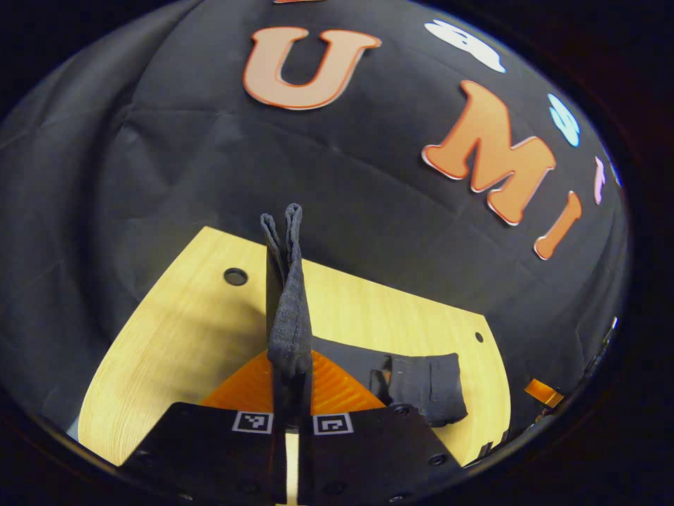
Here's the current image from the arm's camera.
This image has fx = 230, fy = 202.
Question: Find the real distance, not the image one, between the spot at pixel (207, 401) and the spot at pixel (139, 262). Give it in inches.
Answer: 32.2 inches

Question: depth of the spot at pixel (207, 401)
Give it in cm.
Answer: 6.7 centimeters

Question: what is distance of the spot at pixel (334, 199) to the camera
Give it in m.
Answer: 0.551 meters

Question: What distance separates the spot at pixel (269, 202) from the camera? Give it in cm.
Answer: 55.8 centimeters

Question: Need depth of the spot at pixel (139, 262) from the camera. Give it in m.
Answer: 0.571 meters

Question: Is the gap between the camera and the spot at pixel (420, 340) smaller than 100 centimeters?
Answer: yes

